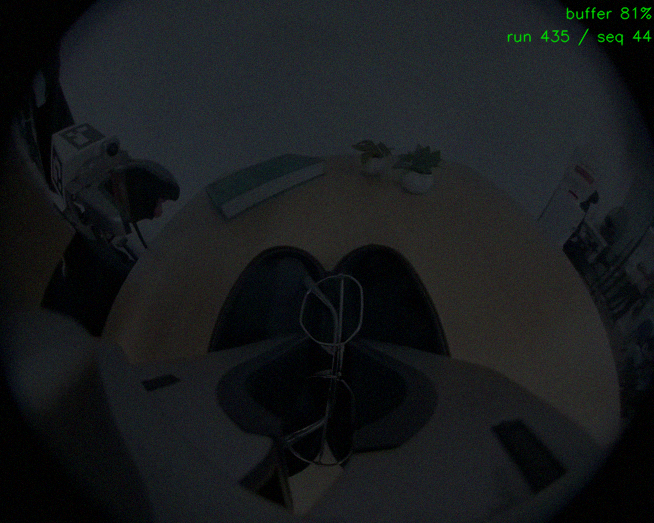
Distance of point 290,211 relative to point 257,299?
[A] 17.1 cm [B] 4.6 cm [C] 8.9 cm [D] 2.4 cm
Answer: [A] 17.1 cm
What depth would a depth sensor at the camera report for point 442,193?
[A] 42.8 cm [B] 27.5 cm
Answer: [B] 27.5 cm
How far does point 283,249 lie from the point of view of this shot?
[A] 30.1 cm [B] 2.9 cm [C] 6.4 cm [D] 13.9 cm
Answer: [D] 13.9 cm
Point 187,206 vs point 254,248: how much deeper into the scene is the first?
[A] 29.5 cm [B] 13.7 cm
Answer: [B] 13.7 cm
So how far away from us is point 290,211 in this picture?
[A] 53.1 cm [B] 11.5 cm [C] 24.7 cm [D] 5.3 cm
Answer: [C] 24.7 cm
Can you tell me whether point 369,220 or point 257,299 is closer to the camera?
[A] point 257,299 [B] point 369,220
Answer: [A] point 257,299
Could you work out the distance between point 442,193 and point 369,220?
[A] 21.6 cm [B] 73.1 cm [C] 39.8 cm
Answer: [A] 21.6 cm
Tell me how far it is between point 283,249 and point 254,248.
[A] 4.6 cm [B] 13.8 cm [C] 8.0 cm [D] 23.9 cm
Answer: [C] 8.0 cm
